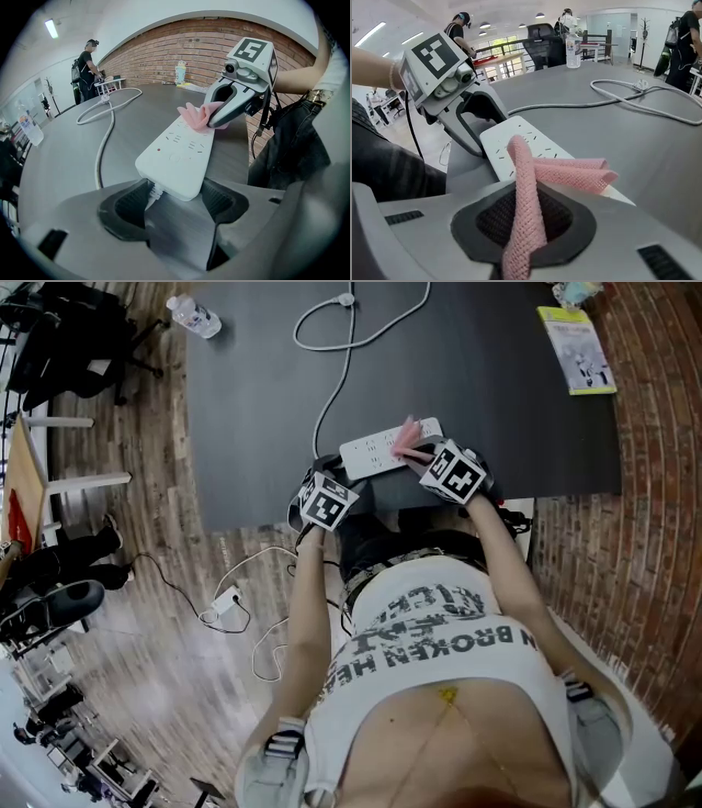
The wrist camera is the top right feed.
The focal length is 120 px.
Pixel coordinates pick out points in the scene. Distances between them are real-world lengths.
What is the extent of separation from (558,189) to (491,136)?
137mm

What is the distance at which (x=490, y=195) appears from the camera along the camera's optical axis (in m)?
0.076

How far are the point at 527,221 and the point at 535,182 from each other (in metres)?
0.032

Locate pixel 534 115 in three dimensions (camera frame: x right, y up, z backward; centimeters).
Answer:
(1.8, 5.8, -26.5)

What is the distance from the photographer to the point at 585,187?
0.371 feet

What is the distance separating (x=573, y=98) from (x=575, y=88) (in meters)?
0.080

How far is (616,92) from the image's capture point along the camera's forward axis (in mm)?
280

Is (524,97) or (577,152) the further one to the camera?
(524,97)

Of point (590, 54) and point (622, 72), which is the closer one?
point (622, 72)

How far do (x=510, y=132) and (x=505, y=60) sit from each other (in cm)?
168.8

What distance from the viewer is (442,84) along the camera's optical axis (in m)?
0.137

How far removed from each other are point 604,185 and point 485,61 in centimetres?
198.0

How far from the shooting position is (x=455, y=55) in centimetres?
13.9

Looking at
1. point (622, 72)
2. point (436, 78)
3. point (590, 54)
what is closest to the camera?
point (436, 78)

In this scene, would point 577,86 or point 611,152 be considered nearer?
point 611,152

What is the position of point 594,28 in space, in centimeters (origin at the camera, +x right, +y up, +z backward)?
(294.1, 461.1, -309.5)

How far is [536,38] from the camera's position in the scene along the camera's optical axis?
0.997 metres

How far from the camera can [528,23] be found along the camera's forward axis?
10.928 feet

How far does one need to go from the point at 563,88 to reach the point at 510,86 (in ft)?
0.724

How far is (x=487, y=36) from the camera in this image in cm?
361.3

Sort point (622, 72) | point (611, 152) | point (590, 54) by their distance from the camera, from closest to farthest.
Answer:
1. point (611, 152)
2. point (622, 72)
3. point (590, 54)

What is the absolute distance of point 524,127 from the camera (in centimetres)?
19.1

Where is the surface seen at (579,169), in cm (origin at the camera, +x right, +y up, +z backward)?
(5.6, -3.3, -12.1)
